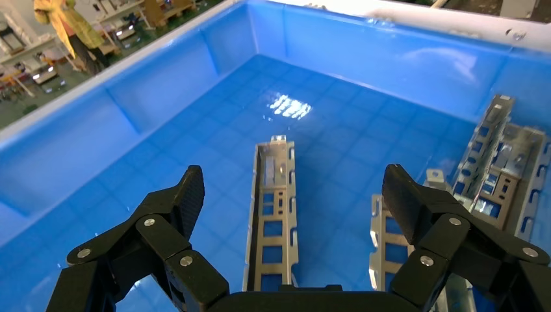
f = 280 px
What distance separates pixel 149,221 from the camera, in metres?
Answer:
0.106 m
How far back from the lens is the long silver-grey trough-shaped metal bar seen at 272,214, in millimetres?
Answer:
229 mm
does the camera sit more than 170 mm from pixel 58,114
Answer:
Yep
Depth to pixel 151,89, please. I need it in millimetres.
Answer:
304 mm
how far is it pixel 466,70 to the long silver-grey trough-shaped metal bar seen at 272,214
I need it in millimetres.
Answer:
206 mm
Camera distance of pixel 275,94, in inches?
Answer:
13.0 in
